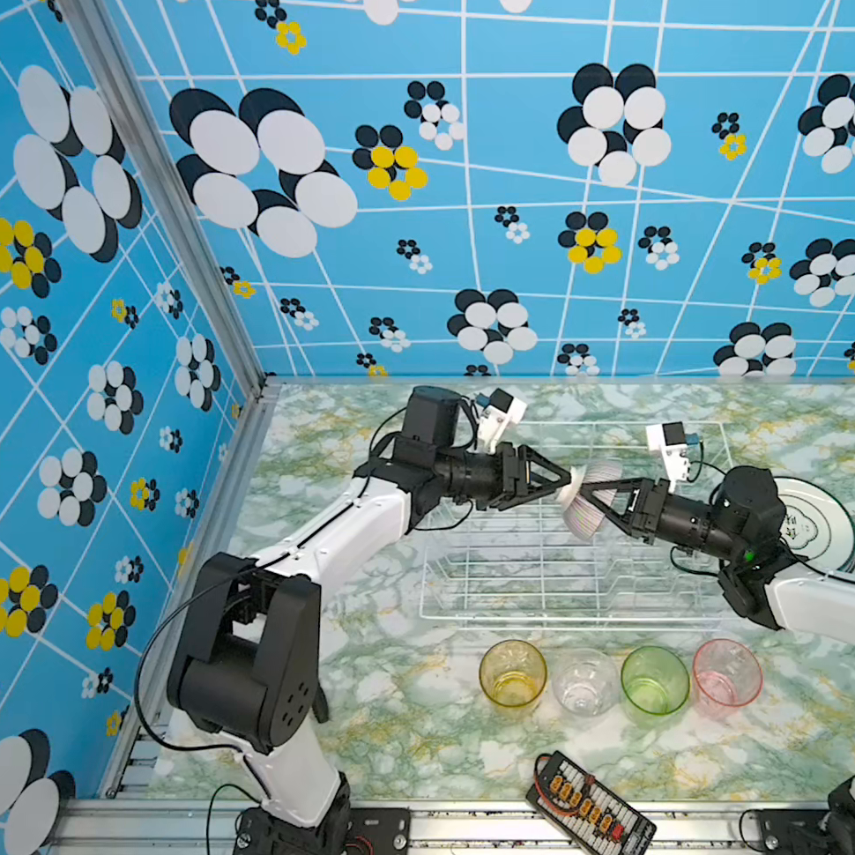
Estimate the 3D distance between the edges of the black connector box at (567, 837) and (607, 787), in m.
0.070
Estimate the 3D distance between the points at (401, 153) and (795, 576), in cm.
76.2
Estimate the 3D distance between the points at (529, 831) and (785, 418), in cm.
79.2
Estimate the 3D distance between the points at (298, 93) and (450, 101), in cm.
20.4
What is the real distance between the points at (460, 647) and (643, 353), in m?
0.633
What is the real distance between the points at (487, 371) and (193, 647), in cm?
84.2
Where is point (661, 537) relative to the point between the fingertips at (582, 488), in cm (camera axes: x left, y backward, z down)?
-8.9, 4.1, 5.4
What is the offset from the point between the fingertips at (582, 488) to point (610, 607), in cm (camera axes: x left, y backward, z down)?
-4.9, -10.7, 17.5
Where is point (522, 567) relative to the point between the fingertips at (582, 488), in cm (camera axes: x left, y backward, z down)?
7.5, -18.1, 13.3
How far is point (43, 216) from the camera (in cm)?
73.8
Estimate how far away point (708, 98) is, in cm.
87.6
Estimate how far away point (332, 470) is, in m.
1.102
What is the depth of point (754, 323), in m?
1.170
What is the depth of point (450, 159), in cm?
94.2
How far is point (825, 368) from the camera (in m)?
1.243
